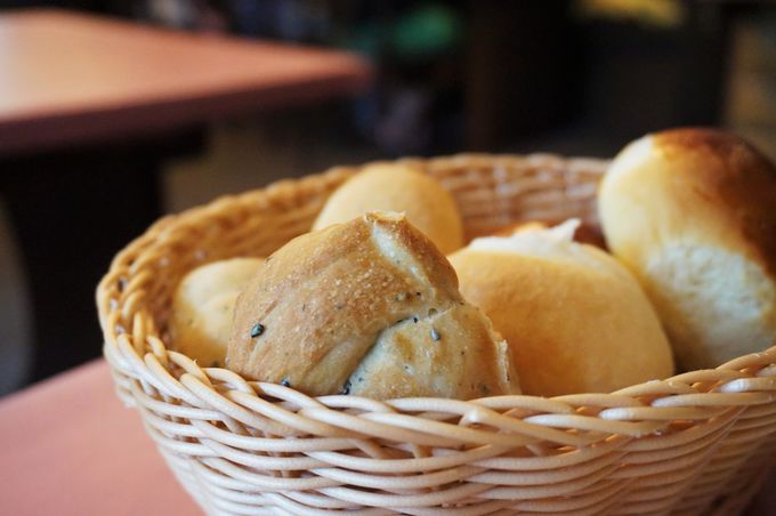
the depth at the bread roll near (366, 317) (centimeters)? That's 33.3 centimeters.
